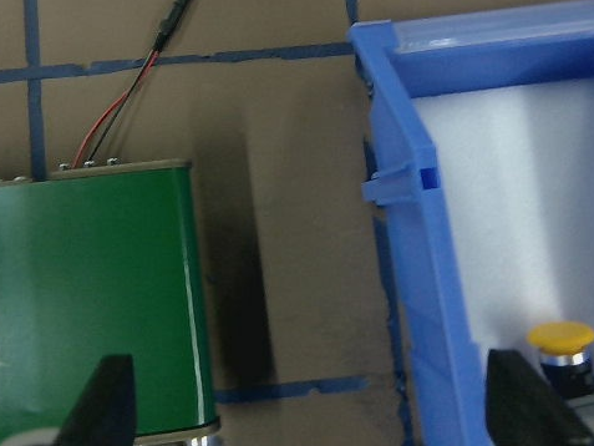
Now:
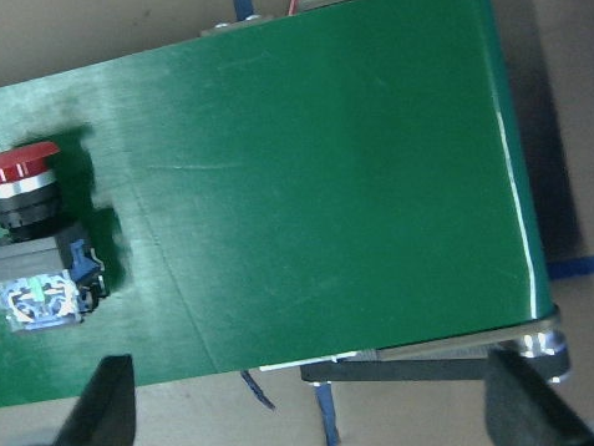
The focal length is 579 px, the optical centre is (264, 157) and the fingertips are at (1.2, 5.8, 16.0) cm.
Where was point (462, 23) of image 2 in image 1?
[165, 203]
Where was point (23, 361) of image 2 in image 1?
out of view
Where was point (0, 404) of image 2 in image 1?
out of view
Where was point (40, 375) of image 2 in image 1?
out of view
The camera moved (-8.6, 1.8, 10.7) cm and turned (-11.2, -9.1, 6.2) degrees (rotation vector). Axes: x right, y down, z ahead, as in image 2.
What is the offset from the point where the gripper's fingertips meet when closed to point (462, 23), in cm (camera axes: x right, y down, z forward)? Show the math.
In image 1: (165, 203)
Lens distortion: small
Corrected for the turn = (165, 203) rotated by (11.2, 9.1, -6.2) degrees = (257, 95)
Shift in x = 257 - 462 = -205 px
Pixels from centre = 257 - 264 = -7 px
Depth = (focal length × move right - pixels from centre × move ahead) / shift = (579 × (-8.6) - (-7) × 10.7) / (-205) = (-4979.4 - (-74.9)) / (-205) = -4904.5 / (-205) = 23.9 cm
Right of the camera = (x - centre x) × depth / focal length = (462 - 264) × 23.9 / 579 = 8.2 cm
Down from the camera = (y - centre y) × depth / focal length = (23 - 157) × 23.9 / 579 = -5.5 cm
From the fingertips = (right, down, depth) - fingertips = (8.2, -5.5, 23.9) - (1.2, 5.8, 16.0) = (7.0, -11.3, 7.9) cm
Between the fingers? no
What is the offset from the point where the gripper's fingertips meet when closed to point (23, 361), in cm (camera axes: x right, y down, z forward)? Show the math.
In image 1: out of view, so can't triangulate
Estimated depth ≈ 27.9 cm
Right of the camera = (x - centre x) × depth / focal length = (23 - 264) × 27.9 / 579 = -11.6 cm
Down from the camera = (y - centre y) × depth / focal length = (361 - 157) × 27.9 / 579 = 9.8 cm
From the fingertips = (right, down, depth) - fingertips = (-11.6, 9.8, 27.9) - (1.2, 5.8, 16.0) = (-12.8, 4.0, 11.9) cm
Between the fingers? no
